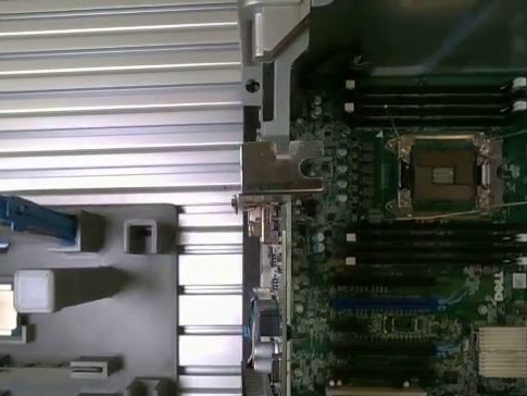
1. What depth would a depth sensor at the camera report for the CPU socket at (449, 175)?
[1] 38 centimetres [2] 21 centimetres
[1] 38 centimetres
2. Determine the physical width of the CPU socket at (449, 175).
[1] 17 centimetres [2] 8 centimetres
[2] 8 centimetres
